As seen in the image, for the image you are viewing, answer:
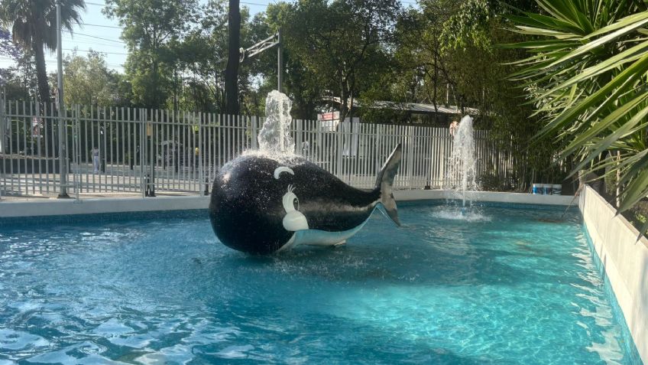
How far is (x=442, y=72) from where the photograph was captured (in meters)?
26.8

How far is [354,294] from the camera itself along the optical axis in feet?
18.8

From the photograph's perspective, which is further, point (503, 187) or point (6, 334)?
point (503, 187)

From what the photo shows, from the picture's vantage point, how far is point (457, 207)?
15.8 metres

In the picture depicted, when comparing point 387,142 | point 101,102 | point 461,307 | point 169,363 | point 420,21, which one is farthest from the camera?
point 101,102

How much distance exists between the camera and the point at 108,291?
557 cm

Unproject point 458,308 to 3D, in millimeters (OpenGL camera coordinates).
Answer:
(1454, -1367, -5375)

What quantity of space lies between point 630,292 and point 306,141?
1094 centimetres

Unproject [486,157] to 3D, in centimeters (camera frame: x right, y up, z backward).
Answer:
(614, 95, -1875)

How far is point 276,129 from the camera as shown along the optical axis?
504 inches

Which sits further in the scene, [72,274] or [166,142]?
[166,142]

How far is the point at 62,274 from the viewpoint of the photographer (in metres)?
6.28

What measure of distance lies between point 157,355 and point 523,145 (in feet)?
53.0

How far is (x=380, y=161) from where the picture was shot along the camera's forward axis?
16.5 m

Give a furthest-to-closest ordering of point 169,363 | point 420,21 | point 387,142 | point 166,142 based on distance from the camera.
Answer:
1. point 420,21
2. point 387,142
3. point 166,142
4. point 169,363

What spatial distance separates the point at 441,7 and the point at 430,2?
3.07 feet

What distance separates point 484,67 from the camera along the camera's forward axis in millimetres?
17625

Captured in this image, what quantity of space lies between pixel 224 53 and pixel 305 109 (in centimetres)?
743

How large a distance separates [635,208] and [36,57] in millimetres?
29315

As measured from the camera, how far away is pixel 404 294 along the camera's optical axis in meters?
5.80

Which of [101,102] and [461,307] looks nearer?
[461,307]

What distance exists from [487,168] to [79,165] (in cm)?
1393

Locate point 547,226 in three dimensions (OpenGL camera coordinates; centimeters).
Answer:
(542, -106, -1202)
